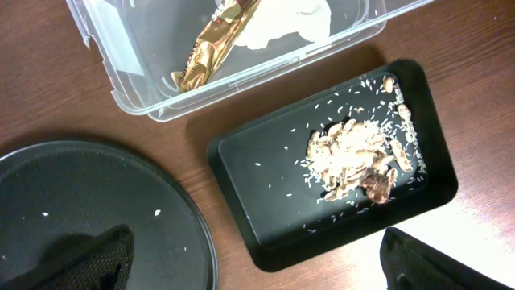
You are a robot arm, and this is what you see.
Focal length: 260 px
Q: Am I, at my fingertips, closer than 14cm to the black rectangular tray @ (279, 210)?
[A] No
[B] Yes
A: A
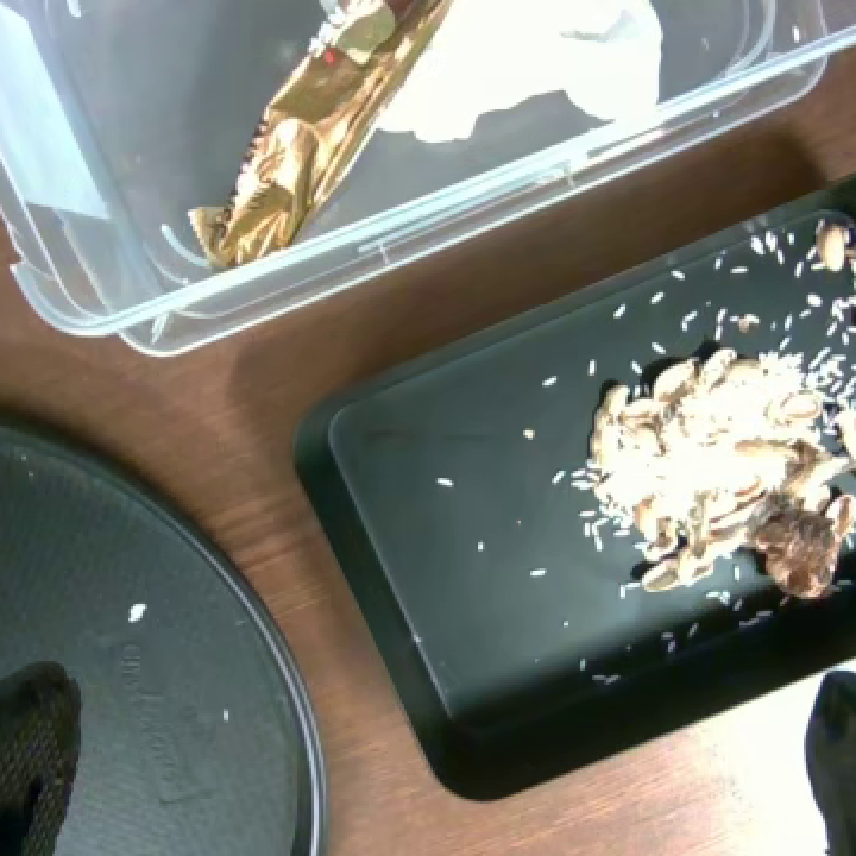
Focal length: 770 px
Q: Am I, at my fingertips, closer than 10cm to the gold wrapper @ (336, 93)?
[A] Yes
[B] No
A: B
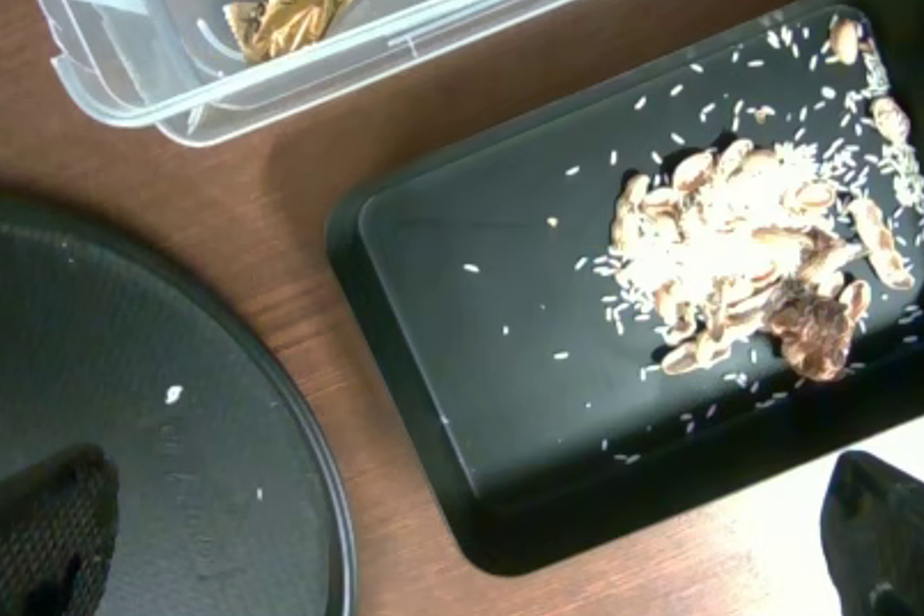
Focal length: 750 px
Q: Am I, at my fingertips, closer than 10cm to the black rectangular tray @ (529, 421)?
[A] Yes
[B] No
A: B
